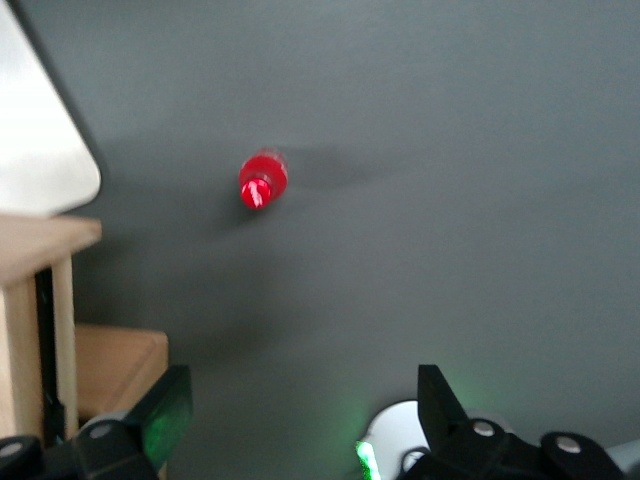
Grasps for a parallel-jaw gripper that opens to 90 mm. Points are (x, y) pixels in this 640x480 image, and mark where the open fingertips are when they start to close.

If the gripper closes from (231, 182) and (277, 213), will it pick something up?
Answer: Yes

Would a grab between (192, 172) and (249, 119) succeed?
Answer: No

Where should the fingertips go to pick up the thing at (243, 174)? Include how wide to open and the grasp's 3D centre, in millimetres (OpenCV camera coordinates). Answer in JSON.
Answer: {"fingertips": [[238, 170], [288, 195]], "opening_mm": 55, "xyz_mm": [-60, -57, 381]}

